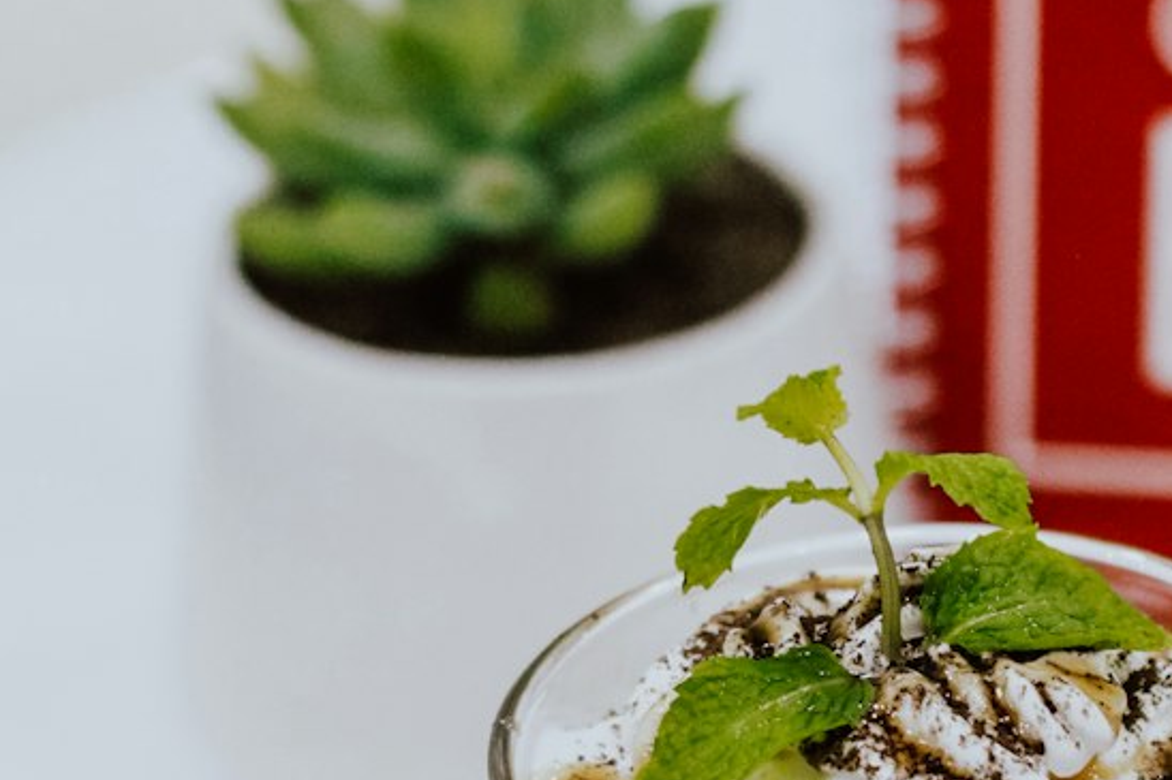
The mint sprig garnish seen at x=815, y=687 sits 54 cm from the camera.
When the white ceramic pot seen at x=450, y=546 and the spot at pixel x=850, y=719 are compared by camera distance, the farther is the white ceramic pot seen at x=450, y=546.
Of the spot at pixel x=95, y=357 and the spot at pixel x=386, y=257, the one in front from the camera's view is the spot at pixel x=386, y=257.
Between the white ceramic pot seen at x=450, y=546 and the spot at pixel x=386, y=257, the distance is 4 cm.
